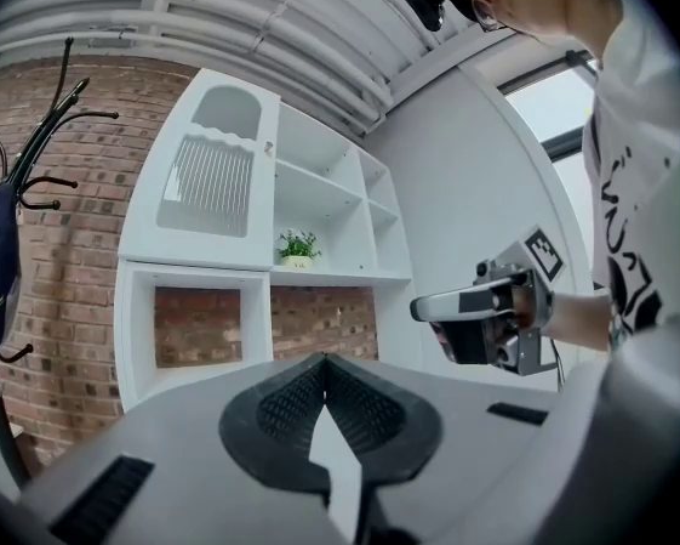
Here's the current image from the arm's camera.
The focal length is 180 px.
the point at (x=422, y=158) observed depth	44.6 in.
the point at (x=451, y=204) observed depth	39.7 in.
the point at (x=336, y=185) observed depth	24.4 in.
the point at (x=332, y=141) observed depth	29.0 in.
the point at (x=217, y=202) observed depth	12.6 in.
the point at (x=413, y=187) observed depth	46.8 in.
